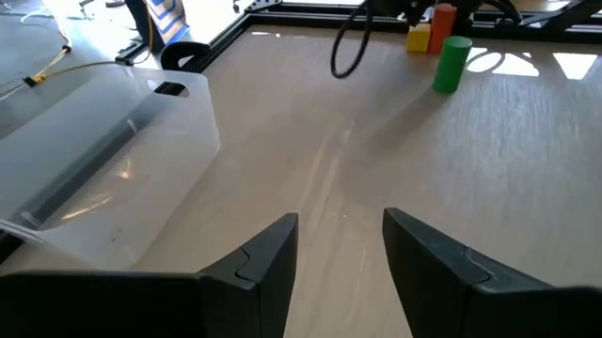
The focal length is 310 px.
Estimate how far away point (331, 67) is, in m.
0.451
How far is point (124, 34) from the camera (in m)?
2.798
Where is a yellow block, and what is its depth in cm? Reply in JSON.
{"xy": [419, 34], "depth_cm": 45.0}
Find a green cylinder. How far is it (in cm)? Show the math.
Location: (456, 45)
Edge pixels: (439, 61), (463, 67)
Size in the image = sqrt((463 - 439)**2 + (67 - 61)**2) = 25 px
Real size ~ 2.8 cm
Distance from the camera = focal length * real size / size in the image = 310 * 2.8 / 25 = 34.7 cm
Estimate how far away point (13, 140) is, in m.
0.266
